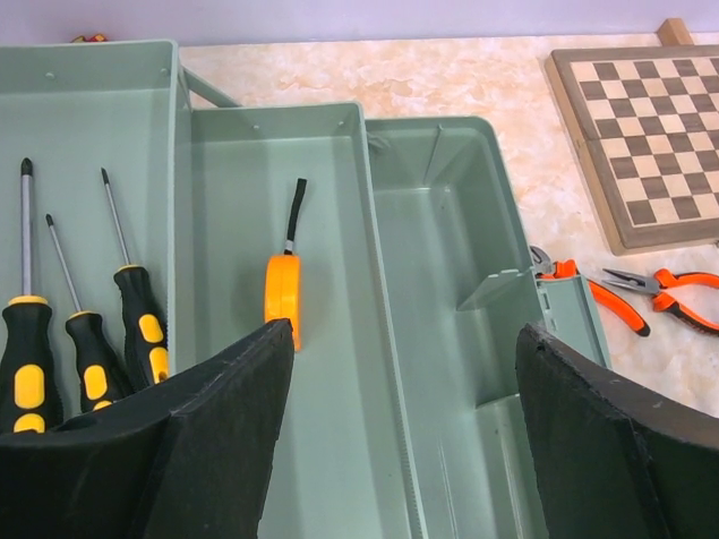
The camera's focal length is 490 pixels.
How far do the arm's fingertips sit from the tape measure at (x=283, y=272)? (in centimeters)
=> Something like 18.2 cm.
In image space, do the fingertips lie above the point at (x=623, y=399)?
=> Yes.
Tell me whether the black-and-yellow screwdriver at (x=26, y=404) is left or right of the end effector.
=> Left!
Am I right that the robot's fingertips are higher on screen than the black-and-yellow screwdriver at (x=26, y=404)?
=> Yes.
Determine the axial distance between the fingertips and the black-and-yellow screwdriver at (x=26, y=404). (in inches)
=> 0.8 in ahead.
